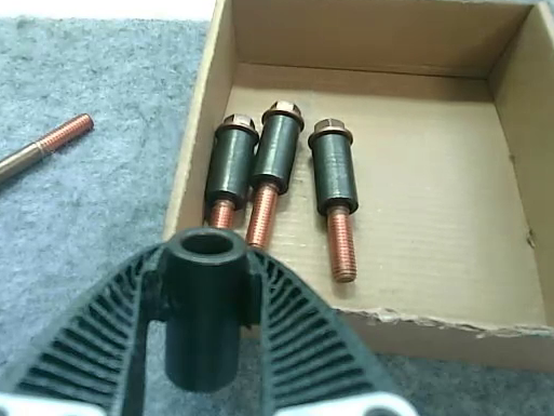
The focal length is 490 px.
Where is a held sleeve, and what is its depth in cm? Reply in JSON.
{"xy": [202, 322], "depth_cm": 11.4}
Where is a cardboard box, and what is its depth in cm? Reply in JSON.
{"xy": [370, 36], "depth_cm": 24.9}
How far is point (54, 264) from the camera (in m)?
0.21
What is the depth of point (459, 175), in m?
0.23
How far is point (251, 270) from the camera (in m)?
0.12
